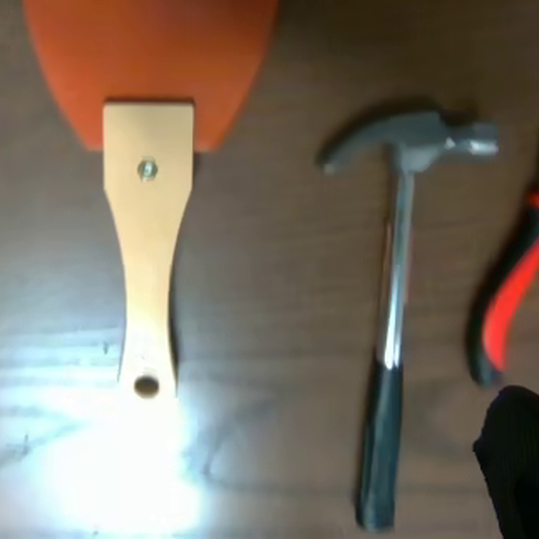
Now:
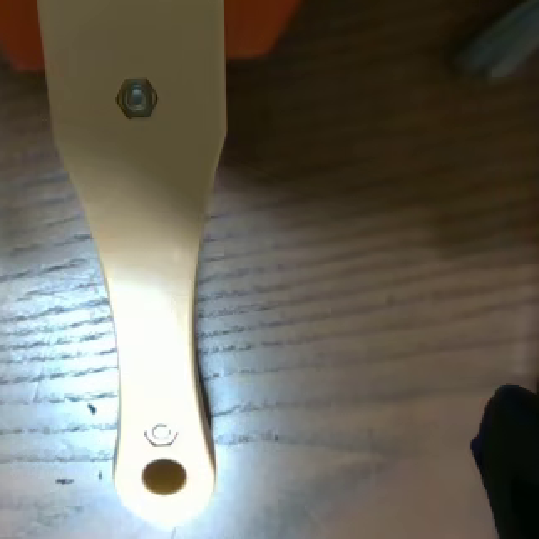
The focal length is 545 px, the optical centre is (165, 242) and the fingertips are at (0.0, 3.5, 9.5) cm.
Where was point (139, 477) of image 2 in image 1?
[132, 386]
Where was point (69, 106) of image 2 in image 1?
[113, 170]
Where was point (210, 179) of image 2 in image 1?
[183, 214]
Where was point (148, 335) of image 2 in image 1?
[144, 298]
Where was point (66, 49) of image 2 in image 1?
[117, 144]
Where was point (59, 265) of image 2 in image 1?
[96, 257]
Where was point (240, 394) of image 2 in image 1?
[197, 345]
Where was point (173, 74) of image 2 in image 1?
[167, 160]
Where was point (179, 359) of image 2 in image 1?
[160, 315]
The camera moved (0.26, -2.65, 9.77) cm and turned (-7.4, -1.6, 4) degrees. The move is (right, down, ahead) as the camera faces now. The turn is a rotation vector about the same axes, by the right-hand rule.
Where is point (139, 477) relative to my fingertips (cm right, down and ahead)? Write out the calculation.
Match in image 1: (132, 386)
Lens distortion: small
Corrected for the turn = (132, 386) rotated by (7.4, 1.6, -4) degrees = (155, 314)
Parallax in y = 314 - 477 = -163 px
Pixels from centre = 314 - 242 = 72 px
Depth = (focal length * move down - pixels from centre * move ahead) / parallax = (545 * (-2.65) - 72 * 9.77) / (-163) = (-1444.25 - 703.44) / (-163) = -2147.69 / (-163) = 13.2 cm
Right of the camera = (x - centre x) * depth / focal length = (139 - 165) * 13.2 / 545 = -0.6 cm
Down from the camera = (y - centre y) * depth / focal length = (477 - 242) * 13.2 / 545 = 5.7 cm
From the fingertips = (right, down, depth) - fingertips = (-0.6, 5.7, 13.2) - (0.0, 3.5, 9.5) = (-0.6, 2.2, 3.7) cm
Between the fingers? no
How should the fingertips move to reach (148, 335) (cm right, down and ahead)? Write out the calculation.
Match in image 1: (144, 298)
Lens distortion: small
Corrected for the turn = (144, 298) rotated by (7.4, 1.6, -4) degrees = (161, 228)
Parallax in y = 228 - 335 = -107 px
Pixels from centre = 228 - 242 = -14 px
Depth = (focal length * move down - pixels from centre * move ahead) / parallax = (545 * (-2.65) - (-14) * 9.77) / (-107) = (-1444.25 - (-136.78)) / (-107) = -1307.47 / (-107) = 12.2 cm
Right of the camera = (x - centre x) * depth / focal length = (148 - 165) * 12.2 / 545 = -0.4 cm
Down from the camera = (y - centre y) * depth / focal length = (335 - 242) * 12.2 / 545 = 2.1 cm
From the fingertips = (right, down, depth) - fingertips = (-0.4, 2.1, 12.2) - (0.0, 3.5, 9.5) = (-0.4, -1.4, 2.7) cm
Between the fingers? no
